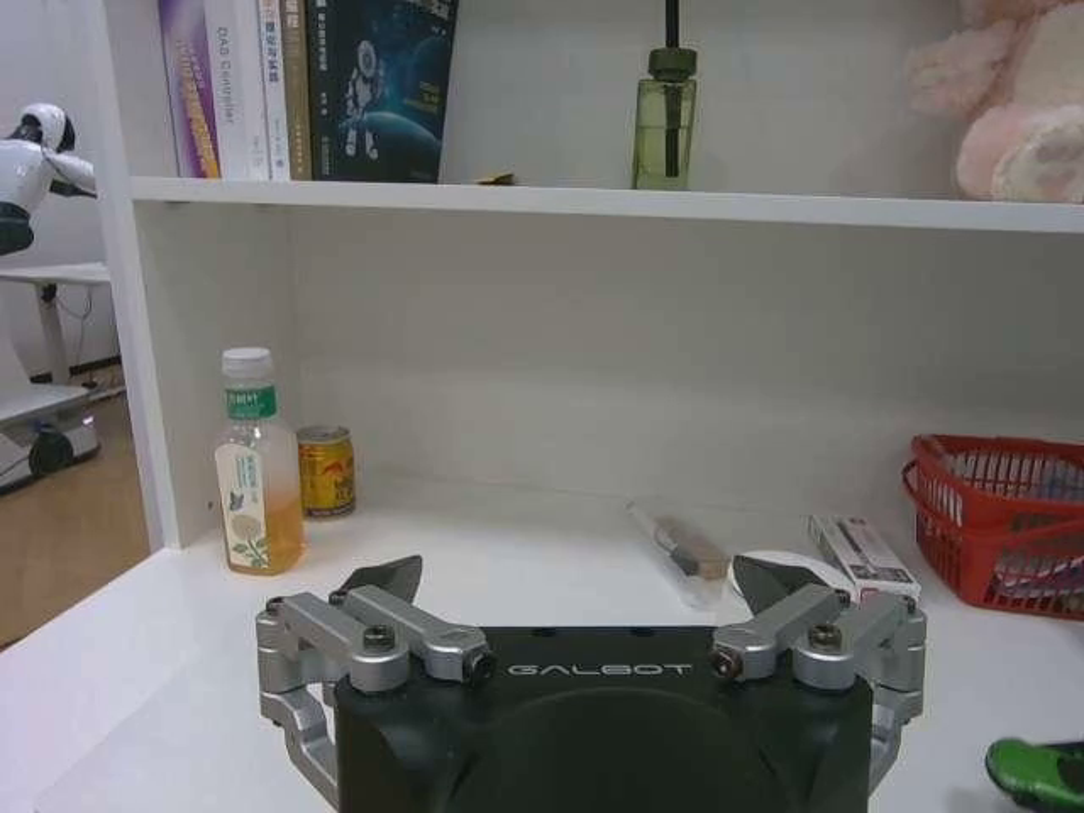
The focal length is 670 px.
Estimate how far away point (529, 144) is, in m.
0.714
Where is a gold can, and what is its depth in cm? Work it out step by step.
Location: (326, 449)
Edges: (324, 427), (330, 515)
Apparent size = √((330 - 324)² + (515 - 427)²) = 88 px
Actual size ≈ 9.5 cm
Distance from the camera = focal length · actual size / apparent size = 670 · 9.5 / 88 = 72.3 cm
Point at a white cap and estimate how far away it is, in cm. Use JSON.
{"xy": [243, 363], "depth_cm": 56.6}
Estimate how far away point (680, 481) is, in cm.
79.0
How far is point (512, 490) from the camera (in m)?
0.818
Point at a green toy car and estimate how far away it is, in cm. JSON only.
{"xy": [1040, 778], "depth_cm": 35.7}
